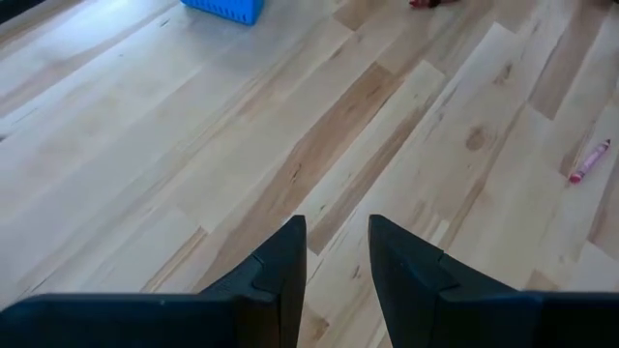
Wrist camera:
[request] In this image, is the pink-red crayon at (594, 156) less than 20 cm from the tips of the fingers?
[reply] No.
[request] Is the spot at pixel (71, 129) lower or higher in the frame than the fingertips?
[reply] Higher.
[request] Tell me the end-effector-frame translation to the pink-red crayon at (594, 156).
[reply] Right by 33.8 cm, down by 5.2 cm and forward by 27.3 cm.
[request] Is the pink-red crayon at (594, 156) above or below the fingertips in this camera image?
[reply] Above.
